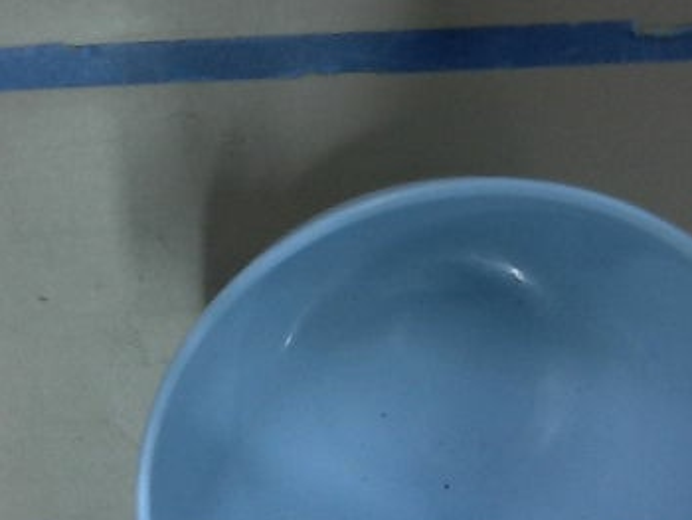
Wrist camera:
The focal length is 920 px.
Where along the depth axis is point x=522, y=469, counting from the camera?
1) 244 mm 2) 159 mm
1
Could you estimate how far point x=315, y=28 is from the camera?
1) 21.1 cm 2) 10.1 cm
1
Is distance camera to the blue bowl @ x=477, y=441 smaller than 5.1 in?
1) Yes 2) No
2
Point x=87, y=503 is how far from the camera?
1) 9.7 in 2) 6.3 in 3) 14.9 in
1
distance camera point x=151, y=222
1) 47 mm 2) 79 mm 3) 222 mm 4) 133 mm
3
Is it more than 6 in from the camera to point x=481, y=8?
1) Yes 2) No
1
